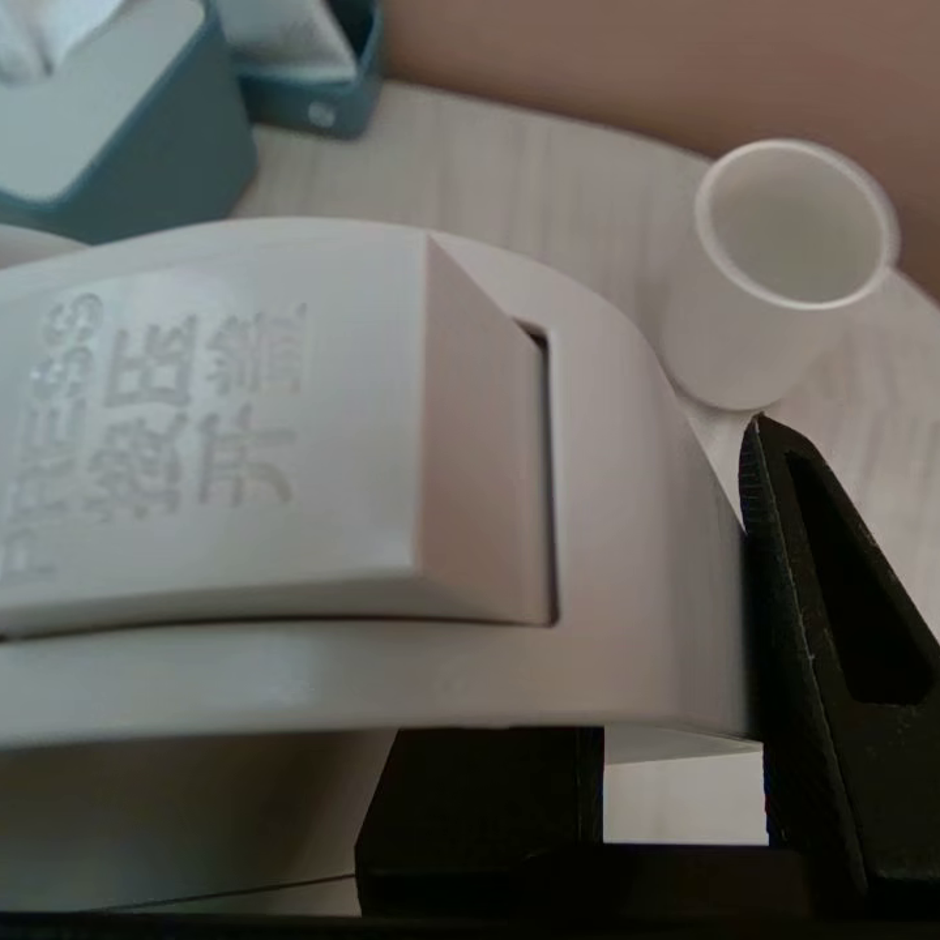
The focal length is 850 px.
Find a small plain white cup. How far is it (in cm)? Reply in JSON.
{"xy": [786, 259], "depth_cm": 34.3}
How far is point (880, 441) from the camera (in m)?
0.396
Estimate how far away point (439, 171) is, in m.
0.424
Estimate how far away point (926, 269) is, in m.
0.540
